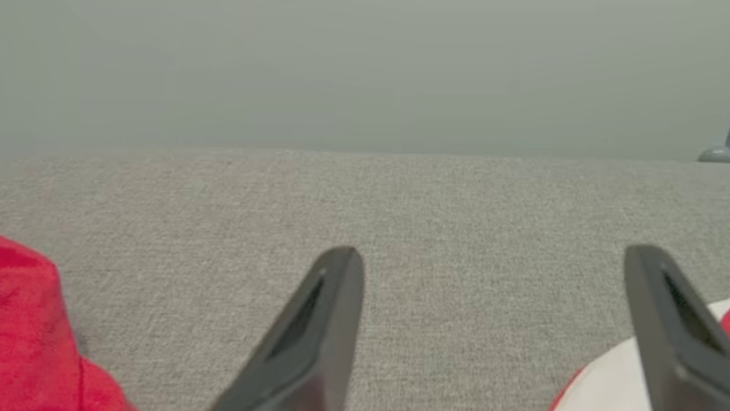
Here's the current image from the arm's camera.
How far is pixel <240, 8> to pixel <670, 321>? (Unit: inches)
24.9in
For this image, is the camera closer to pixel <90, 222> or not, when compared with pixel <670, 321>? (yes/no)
No
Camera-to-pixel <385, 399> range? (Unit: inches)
8.8in
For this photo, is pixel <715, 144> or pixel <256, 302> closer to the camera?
Pixel <256, 302>
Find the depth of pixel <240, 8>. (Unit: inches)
26.0in
